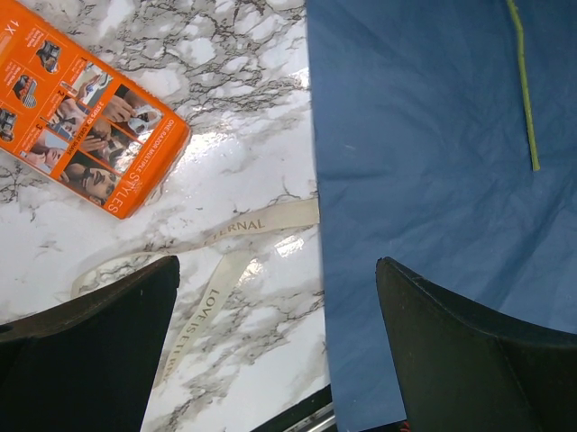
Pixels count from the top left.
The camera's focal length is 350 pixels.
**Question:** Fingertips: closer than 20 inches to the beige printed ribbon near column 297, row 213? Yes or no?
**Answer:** yes

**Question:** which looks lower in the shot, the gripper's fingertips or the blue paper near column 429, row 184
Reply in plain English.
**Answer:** In the shot, the gripper's fingertips appear lower than the blue paper near column 429, row 184.

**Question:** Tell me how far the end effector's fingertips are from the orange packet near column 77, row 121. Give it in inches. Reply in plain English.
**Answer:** The fingertips are 9.1 inches from the orange packet near column 77, row 121.

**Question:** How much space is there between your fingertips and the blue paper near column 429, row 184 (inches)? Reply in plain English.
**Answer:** 10.6 inches away.

